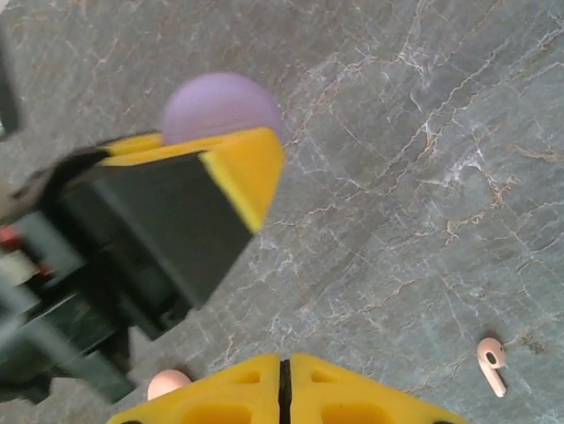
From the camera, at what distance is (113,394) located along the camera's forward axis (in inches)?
5.42

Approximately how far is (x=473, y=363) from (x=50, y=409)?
46.9 centimetres

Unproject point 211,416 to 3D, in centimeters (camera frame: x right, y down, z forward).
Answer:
(-1.2, 3.4, 7.2)

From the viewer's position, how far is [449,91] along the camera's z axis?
0.778ft

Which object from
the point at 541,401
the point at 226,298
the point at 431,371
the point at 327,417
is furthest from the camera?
the point at 226,298

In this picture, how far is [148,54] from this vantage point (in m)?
0.361

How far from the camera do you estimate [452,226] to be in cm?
24.2

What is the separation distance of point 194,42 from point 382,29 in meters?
0.151

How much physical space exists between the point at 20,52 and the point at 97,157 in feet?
1.295

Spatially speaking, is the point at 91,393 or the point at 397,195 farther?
the point at 91,393

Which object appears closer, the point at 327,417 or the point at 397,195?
the point at 327,417

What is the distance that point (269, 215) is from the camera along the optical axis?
1.012 feet

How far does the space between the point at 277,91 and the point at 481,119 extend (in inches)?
5.25

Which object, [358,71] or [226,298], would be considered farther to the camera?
[226,298]

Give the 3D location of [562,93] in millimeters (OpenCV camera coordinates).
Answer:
(138, -58, 209)

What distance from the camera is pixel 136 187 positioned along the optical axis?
0.134 m

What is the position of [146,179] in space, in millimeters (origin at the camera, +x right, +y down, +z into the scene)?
(-42, -10, 135)

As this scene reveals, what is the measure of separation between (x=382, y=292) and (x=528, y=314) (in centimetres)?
8.0

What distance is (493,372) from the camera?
234 mm

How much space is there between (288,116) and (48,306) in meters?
0.205

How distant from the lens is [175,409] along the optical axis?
0.221 ft

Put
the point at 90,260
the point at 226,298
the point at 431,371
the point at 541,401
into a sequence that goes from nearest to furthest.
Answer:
the point at 90,260, the point at 541,401, the point at 431,371, the point at 226,298

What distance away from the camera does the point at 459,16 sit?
0.758ft
